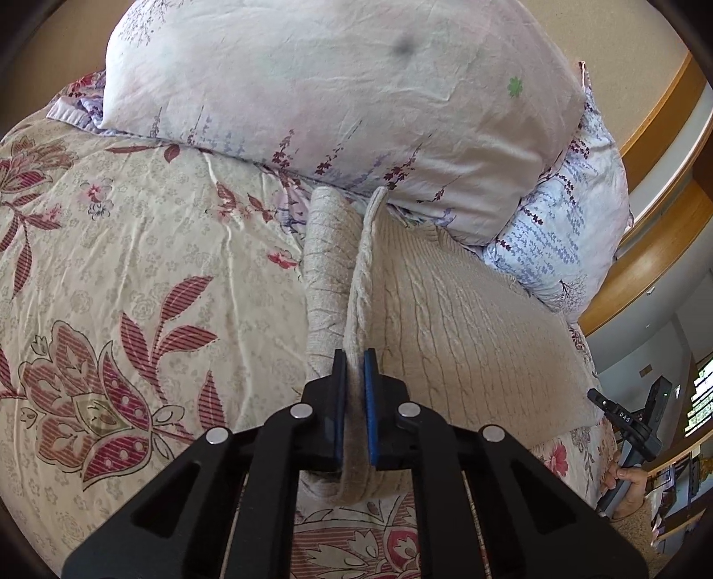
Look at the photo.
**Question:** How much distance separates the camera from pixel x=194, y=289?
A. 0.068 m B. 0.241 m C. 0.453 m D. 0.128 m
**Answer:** D.

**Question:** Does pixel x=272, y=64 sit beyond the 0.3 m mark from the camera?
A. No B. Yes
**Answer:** A.

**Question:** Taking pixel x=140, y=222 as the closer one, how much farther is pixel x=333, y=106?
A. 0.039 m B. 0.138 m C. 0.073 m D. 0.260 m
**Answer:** A.

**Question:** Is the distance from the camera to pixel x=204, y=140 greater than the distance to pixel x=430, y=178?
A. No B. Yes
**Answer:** A.

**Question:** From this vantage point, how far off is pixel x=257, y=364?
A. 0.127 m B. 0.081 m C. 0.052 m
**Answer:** A.

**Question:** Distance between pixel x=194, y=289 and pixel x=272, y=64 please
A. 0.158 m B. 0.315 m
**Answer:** A.

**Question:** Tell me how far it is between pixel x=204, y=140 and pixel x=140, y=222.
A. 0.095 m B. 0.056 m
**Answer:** A.

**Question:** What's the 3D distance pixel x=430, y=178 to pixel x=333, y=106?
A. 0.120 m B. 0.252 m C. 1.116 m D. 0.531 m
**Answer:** A.

